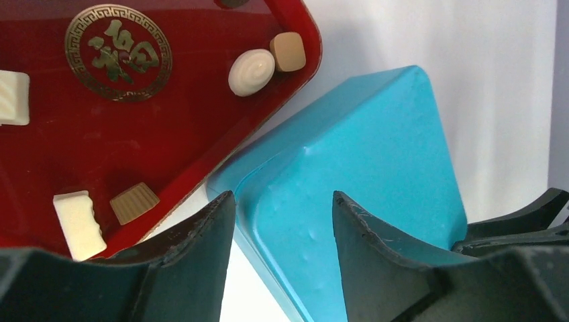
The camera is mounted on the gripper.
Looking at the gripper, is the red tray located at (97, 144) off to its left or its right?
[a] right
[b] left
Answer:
[b]
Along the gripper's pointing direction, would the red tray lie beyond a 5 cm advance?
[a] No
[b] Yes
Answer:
[a]
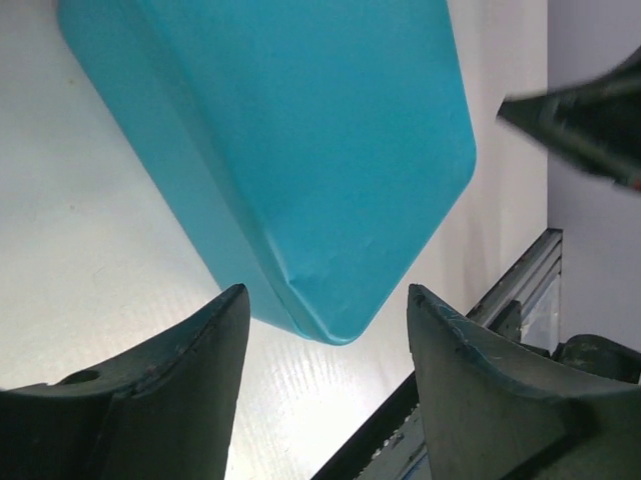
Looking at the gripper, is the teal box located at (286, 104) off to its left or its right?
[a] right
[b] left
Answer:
[b]
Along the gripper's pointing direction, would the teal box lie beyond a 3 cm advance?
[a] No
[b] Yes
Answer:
[b]
